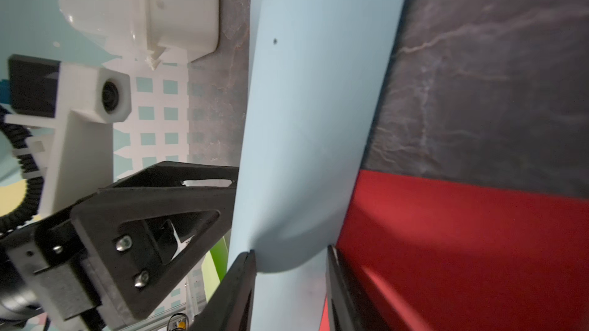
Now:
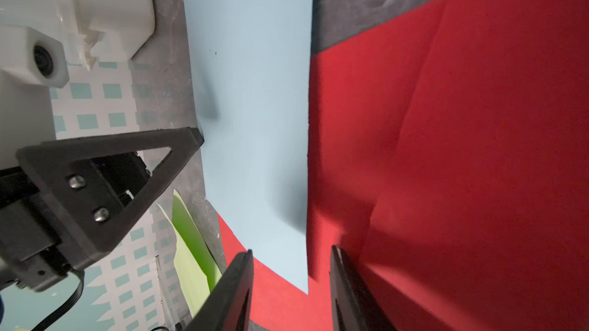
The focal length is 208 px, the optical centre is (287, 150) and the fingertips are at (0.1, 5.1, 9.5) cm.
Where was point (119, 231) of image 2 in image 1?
[156, 297]
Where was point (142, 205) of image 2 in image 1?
[182, 271]
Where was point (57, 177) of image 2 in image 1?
[106, 239]
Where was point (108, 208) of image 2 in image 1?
[149, 270]
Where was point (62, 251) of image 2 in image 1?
[101, 313]
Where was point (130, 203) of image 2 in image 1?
[171, 267]
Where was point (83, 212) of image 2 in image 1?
[124, 278]
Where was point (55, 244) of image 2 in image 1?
[96, 306]
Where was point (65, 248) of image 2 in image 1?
[104, 311]
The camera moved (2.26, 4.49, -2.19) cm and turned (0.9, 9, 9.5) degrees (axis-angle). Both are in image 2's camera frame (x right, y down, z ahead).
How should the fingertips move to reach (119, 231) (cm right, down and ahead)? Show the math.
Match in image 1: (156, 297)
Lens distortion: small
Without the rotation = (156, 297) rotated by (-0.9, -9, -9.5) degrees = (134, 344)
Shift in y = 344 - 231 = 113 px
Pixels from centre = 344 - 150 = 194 px
Depth = (focal length * move down - pixels from centre * move ahead) / shift = (208 * 4.49 - 194 * (-2.19)) / 113 = (933.92 - (-424.86)) / 113 = 1358.78 / 113 = 12.0 cm
Right of the camera ≈ -9.7 cm
Down from the camera ≈ 4.3 cm
From the fingertips = (right, down, depth) - fingertips = (-9.7, 4.3, 12.0) - (0.1, 5.1, 9.5) = (-9.8, -0.8, 2.5) cm
Between the fingers? no
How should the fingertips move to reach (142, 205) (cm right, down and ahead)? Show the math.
Match in image 1: (182, 271)
Lens distortion: small
Without the rotation = (182, 271) rotated by (-0.9, -9, -9.5) degrees = (161, 307)
Shift in y = 307 - 205 = 102 px
Pixels from centre = 307 - 150 = 157 px
Depth = (focal length * move down - pixels from centre * move ahead) / shift = (208 * 4.49 - 157 * (-2.19)) / 102 = (933.92 - (-343.83)) / 102 = 1277.75 / 102 = 12.5 cm
Right of the camera ≈ -8.7 cm
Down from the camera ≈ 3.1 cm
From the fingertips = (right, down, depth) - fingertips = (-8.7, 3.1, 12.5) - (0.1, 5.1, 9.5) = (-8.8, -2.0, 3.0) cm
Between the fingers? no
